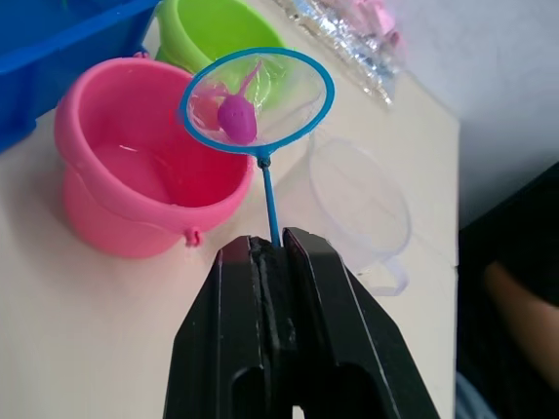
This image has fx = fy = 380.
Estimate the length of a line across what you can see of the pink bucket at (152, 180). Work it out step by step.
Actual size: about 11.1 cm
Edges: (79, 78), (198, 244)
Size in pixels = sqrt((198 - 79)^2 + (244 - 78)^2) = 204 px
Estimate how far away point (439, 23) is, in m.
0.68
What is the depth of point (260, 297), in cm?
6.8
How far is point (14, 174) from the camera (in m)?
0.25
